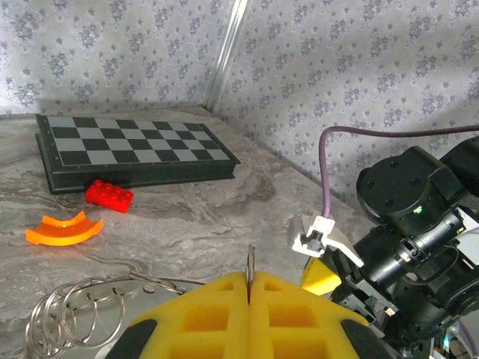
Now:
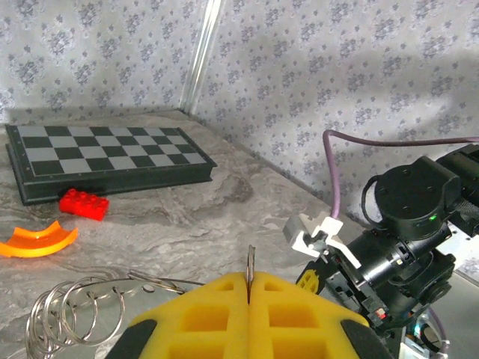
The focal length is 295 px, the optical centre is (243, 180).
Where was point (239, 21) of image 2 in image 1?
[266, 17]
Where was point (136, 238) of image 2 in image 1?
[159, 233]
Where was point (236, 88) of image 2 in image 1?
[261, 86]
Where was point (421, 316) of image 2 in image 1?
[451, 329]
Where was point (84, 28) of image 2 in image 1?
[114, 22]
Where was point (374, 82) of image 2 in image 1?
[406, 82]
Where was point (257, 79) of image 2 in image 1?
[282, 77]
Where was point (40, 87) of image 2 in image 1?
[70, 79]
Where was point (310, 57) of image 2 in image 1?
[339, 55]
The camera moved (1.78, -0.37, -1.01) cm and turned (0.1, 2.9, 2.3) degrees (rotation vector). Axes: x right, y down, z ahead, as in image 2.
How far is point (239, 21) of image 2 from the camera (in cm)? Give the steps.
Match in image 1: (266, 17)
Lens distortion: small
Corrected for the turn = (266, 17) rotated by (-0.1, -2.9, -2.3) degrees = (244, 18)
Parallax in x = 244 − 239 = 5 px, too small to triangulate
Depth by eye ≈ 86.1 cm
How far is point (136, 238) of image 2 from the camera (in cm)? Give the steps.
Match in image 1: (159, 233)
Lens distortion: small
Corrected for the turn = (159, 233) rotated by (-0.1, -2.9, -2.3) degrees = (145, 238)
Parallax in x = 145 − 136 = 9 px, too small to triangulate
Depth by eye ≈ 45.6 cm
